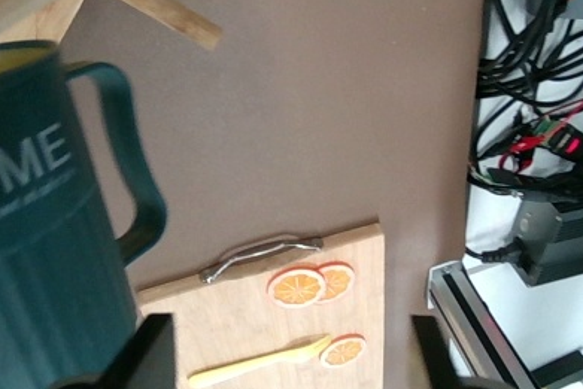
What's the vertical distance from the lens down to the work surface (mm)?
362
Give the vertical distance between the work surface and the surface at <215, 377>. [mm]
22
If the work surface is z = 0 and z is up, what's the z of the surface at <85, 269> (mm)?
246
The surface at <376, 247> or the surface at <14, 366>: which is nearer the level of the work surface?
surface at <376, 247>
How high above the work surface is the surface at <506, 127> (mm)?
0
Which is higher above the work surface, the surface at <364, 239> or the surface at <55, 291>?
surface at <55, 291>
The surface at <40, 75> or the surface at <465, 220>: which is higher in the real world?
surface at <40, 75>
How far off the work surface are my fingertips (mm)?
275
